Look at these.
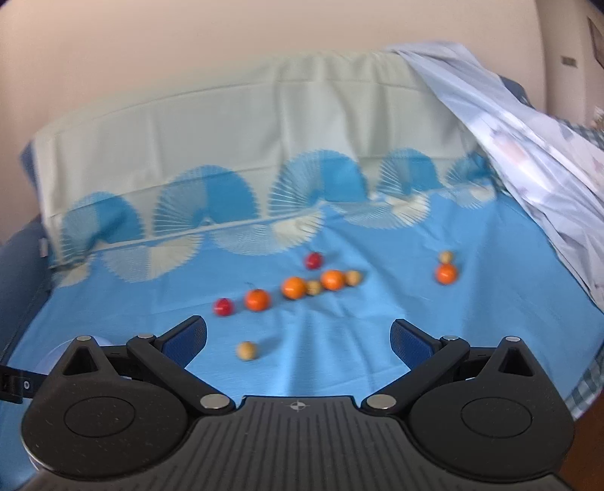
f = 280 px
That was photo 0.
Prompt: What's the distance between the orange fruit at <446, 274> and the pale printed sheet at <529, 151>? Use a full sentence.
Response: The actual distance between the orange fruit at <446, 274> and the pale printed sheet at <529, 151> is close to 480 mm.

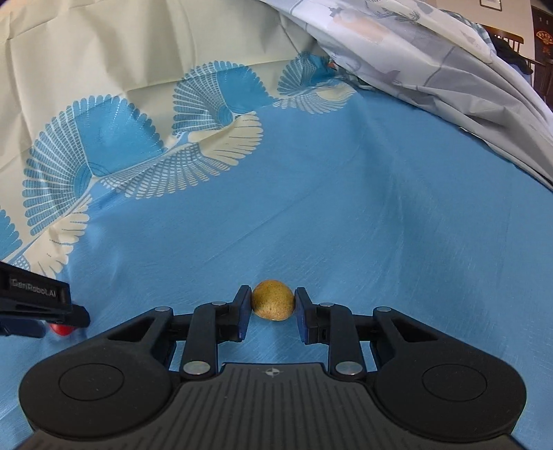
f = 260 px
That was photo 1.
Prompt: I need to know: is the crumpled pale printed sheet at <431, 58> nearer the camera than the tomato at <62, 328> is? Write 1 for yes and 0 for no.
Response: 0

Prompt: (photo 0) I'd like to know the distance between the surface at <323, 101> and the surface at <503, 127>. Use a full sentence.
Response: The direct distance between the surface at <323, 101> and the surface at <503, 127> works out to 518 mm.

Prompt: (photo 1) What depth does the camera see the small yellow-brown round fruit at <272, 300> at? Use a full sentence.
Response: Relative to the camera, the small yellow-brown round fruit at <272, 300> sits at a depth of 127 mm.

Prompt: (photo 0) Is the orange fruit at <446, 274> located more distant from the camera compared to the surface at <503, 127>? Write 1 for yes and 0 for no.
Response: 0

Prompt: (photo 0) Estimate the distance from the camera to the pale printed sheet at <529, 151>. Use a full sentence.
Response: Seen from the camera, the pale printed sheet at <529, 151> lies at a depth of 546 mm.

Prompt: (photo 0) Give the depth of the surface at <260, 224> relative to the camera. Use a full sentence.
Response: Judging by eye, the surface at <260, 224> is 698 mm from the camera.

